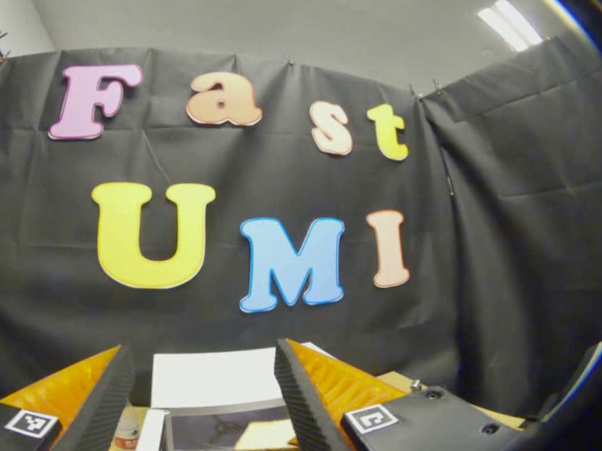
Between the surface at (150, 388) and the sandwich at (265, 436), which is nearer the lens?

The sandwich at (265, 436)

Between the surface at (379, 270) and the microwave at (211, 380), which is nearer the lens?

The microwave at (211, 380)

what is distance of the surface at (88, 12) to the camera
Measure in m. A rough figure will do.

~1.18 m

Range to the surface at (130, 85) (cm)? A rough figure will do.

~76 cm

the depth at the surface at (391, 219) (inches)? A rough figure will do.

~44 in

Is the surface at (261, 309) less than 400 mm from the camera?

No

